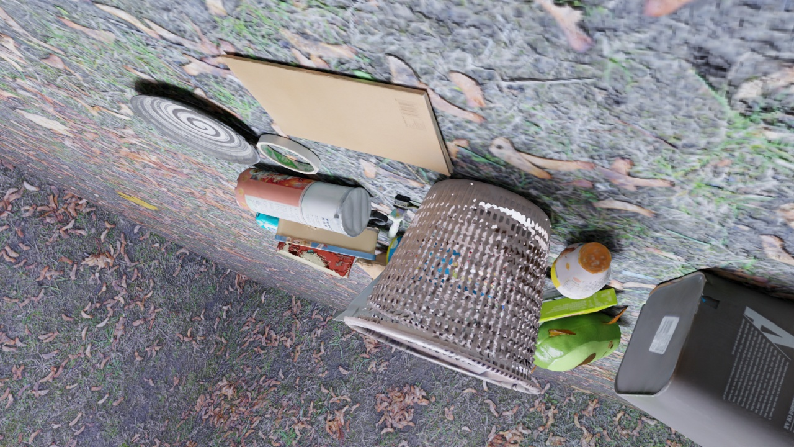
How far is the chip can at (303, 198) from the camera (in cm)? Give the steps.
Edge pixels: (237, 182), (369, 216)
Real size across the line of sight ≈ 20.5 cm
Apparent size = √((369 - 237)² + (216 - 182)²) = 136 px
Focal length ≈ 570 px
Distance = focal length · real size / apparent size = 570 · 20.5 / 136 = 85.9 cm
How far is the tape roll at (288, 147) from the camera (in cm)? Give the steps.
Edge pixels: (258, 140), (320, 167)
Real size across the line of sight ≈ 9.0 cm
Apparent size = √((320 - 258)² + (167 - 140)²) = 68 px
Distance = focal length · real size / apparent size = 570 · 9.0 / 68 = 75.4 cm
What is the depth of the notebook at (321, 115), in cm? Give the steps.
Edge pixels: (221, 56), (450, 174)
Real size across the line of sight ≈ 25.9 cm
Apparent size = √((450 - 221)² + (174 - 56)²) = 258 px
Distance = focal length · real size / apparent size = 570 · 25.9 / 258 = 57.2 cm
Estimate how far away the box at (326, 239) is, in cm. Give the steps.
Edge pixels: (278, 225), (376, 245)
Real size across the line of sight ≈ 16.7 cm
Apparent size = √((376 - 278)² + (245 - 225)²) = 100 px
Distance = focal length · real size / apparent size = 570 · 16.7 / 100 = 95.2 cm
